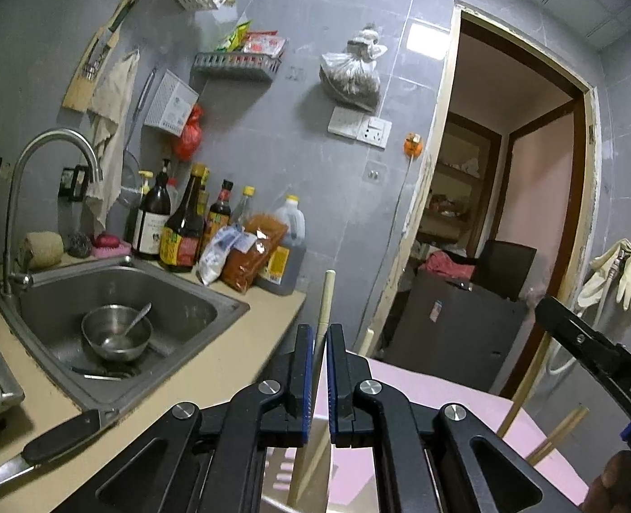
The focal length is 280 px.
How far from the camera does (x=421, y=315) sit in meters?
1.362

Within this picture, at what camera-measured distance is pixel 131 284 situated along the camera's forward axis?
1.799 feet

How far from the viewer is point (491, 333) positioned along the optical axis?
111.8 cm

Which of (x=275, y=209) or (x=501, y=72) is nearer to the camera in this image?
(x=275, y=209)

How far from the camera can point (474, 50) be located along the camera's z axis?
1189 mm

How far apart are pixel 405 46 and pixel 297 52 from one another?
0.355 m

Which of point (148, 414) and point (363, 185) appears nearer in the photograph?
point (148, 414)

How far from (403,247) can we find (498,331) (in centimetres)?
83.5

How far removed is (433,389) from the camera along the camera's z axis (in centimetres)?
41.6

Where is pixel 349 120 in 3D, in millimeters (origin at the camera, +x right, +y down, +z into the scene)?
(98, -389, 723)

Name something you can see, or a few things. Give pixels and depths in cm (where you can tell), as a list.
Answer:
- white slotted holder (287, 467)
- spoon (139, 316): 52.7 cm
- steel sink (206, 305): 53.9 cm
- black-handled knife (57, 440)
- beige counter (206, 381): 29.6 cm
- pale chopstick (326, 300): 13.6 cm

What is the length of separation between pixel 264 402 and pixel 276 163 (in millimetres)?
769

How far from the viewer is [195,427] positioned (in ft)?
0.196

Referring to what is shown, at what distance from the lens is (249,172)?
0.778 meters

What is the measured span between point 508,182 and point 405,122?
148.2 cm

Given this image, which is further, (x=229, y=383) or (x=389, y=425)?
(x=229, y=383)

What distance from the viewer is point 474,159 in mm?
1877

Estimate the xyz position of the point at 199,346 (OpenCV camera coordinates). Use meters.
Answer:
(-0.167, 0.129, 0.359)
